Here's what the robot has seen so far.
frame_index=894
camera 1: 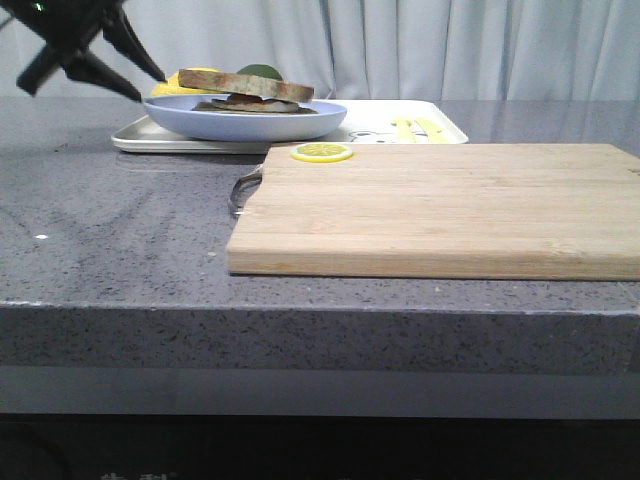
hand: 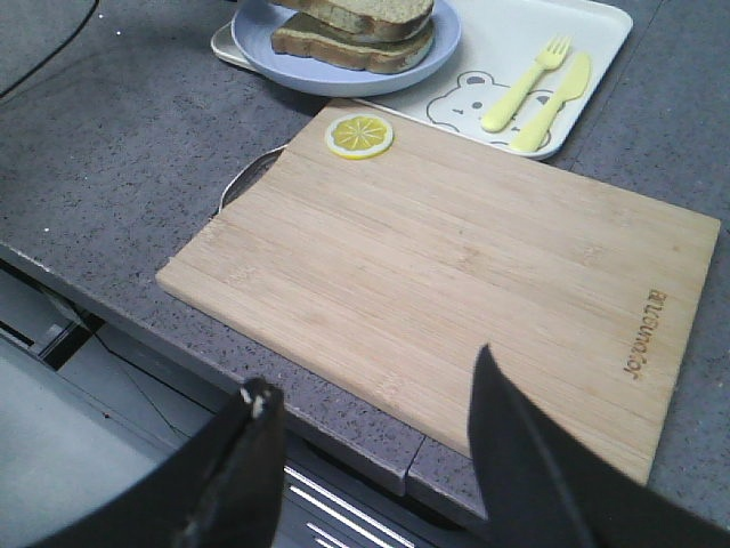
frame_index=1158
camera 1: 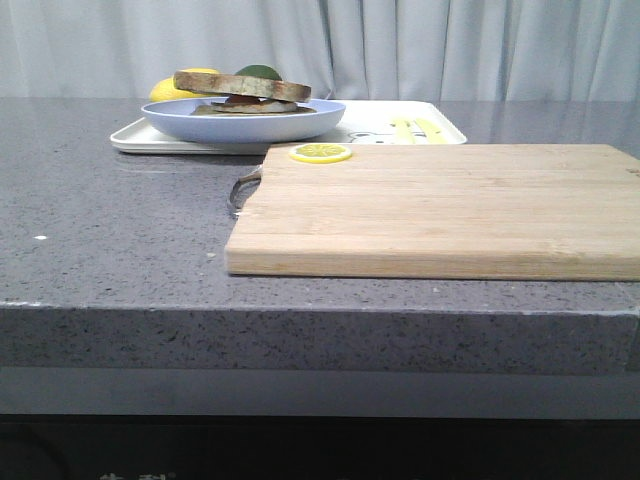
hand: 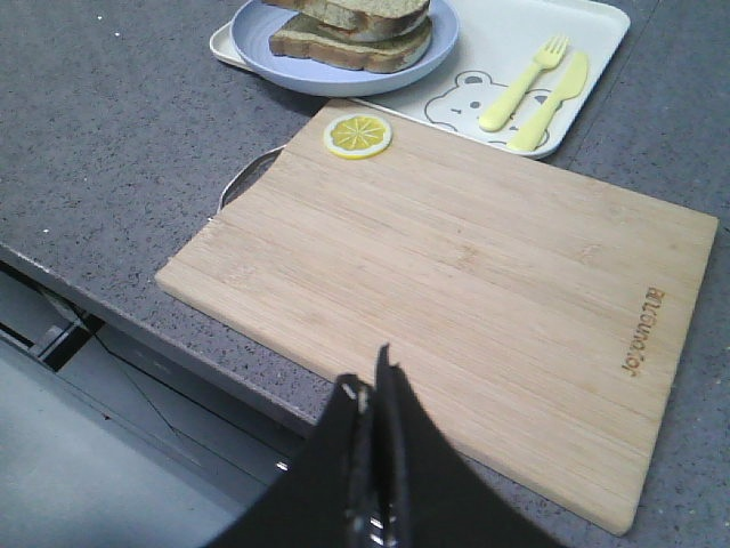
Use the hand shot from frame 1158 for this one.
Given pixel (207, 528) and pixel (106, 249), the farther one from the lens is pixel (207, 528).
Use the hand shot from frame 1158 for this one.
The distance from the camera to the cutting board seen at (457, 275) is 38 centimetres.
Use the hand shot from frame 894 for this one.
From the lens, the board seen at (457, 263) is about 39 centimetres away.
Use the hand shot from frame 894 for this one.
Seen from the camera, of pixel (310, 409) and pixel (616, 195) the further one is pixel (616, 195).
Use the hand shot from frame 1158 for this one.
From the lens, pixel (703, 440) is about 32 centimetres away.
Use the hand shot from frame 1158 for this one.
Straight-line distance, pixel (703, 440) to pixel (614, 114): 30 centimetres.
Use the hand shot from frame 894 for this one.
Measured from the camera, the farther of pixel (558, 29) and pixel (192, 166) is pixel (558, 29).
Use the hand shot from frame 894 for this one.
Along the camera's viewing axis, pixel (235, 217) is 43 centimetres out.
